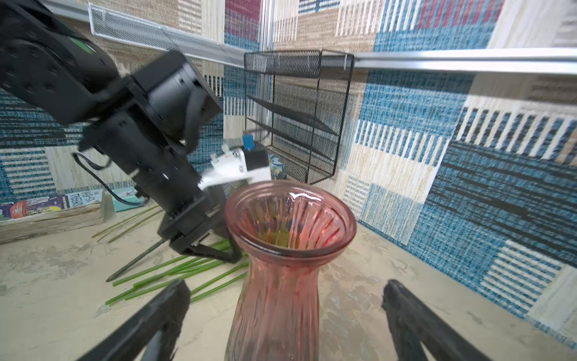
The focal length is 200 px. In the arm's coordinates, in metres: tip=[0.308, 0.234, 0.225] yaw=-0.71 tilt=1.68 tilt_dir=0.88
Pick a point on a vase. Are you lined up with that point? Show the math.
Vase: at (290, 250)
Where the gripper would land if lowered straight down: below the picture
Error right in the picture ≈ 0.003 m
Error up in the picture ≈ 0.025 m
Picture right, in the arm's axes = (cos(yaw), sin(yaw)) = (cos(-0.71), sin(-0.71)) = (0.758, -0.652)
Picture up, in the arm's axes = (-sin(yaw), cos(yaw)) = (0.652, 0.758)
Move = error right × picture right + error up × picture up = 0.003 × (0.758, -0.652) + 0.025 × (0.652, 0.758) = (0.019, 0.017) m
Goal = tip + move = (0.308, 0.234) + (0.019, 0.017) = (0.327, 0.251) m
Length of the move = √(0.019² + 0.017²) = 0.025 m
Lined up (within 0.02 m)? 0.025 ≥ 0.02, so no
